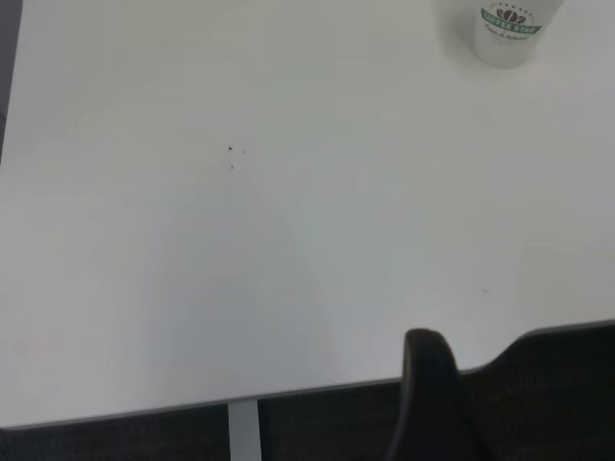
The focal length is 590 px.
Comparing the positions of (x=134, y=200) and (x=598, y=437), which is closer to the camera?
(x=134, y=200)

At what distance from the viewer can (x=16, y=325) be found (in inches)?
20.04

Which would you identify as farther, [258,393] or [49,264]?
[49,264]

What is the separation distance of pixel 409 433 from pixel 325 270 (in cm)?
43.4

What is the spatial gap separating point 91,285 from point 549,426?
1072 millimetres

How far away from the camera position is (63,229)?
0.546m

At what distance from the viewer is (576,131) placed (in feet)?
1.875

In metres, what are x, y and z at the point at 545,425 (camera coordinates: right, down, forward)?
(0.489, 0.400, 1.258)

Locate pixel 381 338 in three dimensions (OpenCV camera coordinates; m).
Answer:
(0.057, 0.085, 0.493)

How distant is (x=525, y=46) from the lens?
0.576m

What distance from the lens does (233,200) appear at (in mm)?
552

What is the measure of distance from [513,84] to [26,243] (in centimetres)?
49.2

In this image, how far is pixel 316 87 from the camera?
604 millimetres

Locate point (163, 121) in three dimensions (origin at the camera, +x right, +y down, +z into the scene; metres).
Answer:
(-0.150, -0.117, 0.592)

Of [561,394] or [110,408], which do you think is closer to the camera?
[110,408]

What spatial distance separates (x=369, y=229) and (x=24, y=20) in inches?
17.82

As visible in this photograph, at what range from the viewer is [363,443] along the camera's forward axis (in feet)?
4.070

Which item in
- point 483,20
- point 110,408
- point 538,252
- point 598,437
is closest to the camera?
point 110,408

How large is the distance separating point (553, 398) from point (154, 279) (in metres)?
1.048

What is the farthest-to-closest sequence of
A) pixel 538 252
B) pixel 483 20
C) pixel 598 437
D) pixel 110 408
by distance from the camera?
pixel 598 437
pixel 483 20
pixel 538 252
pixel 110 408

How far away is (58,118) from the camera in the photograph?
1.961ft

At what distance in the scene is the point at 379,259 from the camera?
52.2cm

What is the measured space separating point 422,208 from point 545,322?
14.3 centimetres
